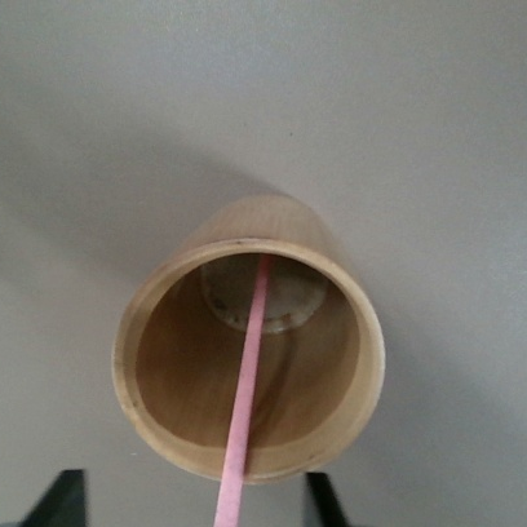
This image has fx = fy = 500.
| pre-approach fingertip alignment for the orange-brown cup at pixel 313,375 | 0.044 m right and 0.029 m up. |
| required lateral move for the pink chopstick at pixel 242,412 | Right. |
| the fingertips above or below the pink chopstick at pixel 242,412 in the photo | Below. |
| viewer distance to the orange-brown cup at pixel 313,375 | 0.203 m. |
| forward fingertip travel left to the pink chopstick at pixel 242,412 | 0.007 m. |
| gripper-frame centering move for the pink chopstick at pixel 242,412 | 0.014 m right and 0.025 m up. |
